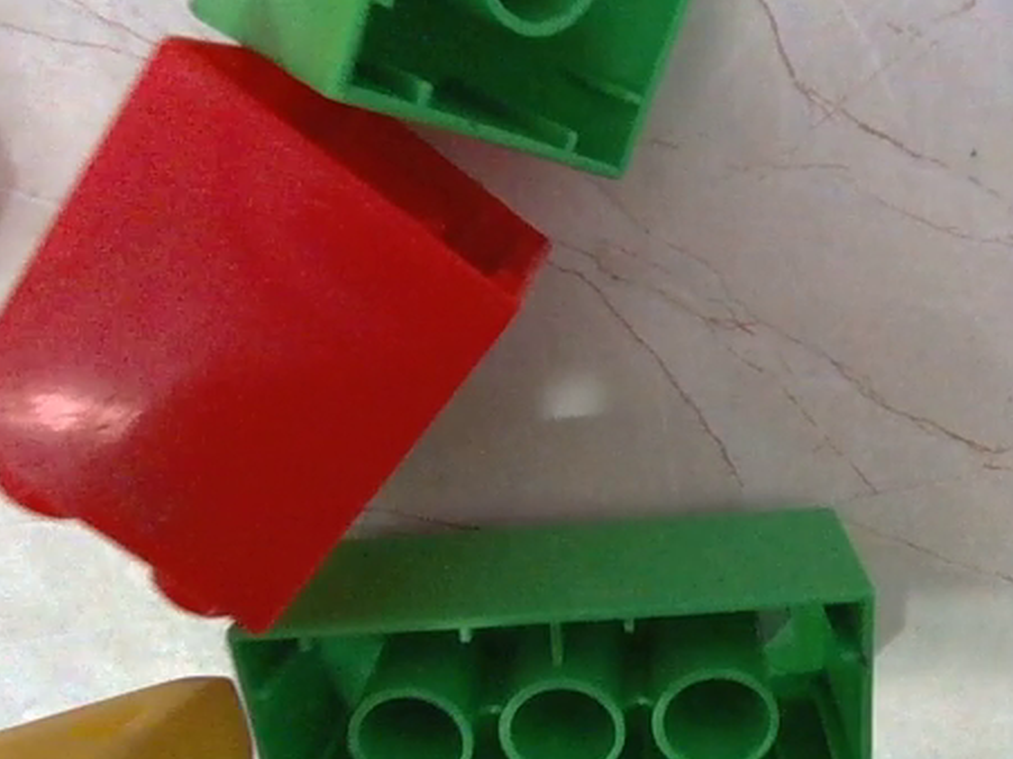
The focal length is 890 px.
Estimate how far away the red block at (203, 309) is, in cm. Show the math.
Actual span: about 3.1 cm
Edge pixels: (58, 217), (412, 443)
Apparent span = sqrt((412 - 58)^2 + (443 - 217)^2) = 420 px
Distance from the camera = focal length * actual span / apparent span = 890 * 3.1 / 420 = 6.6 cm
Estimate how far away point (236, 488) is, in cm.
7.2
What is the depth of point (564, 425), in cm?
10.3
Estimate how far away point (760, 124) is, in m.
0.09
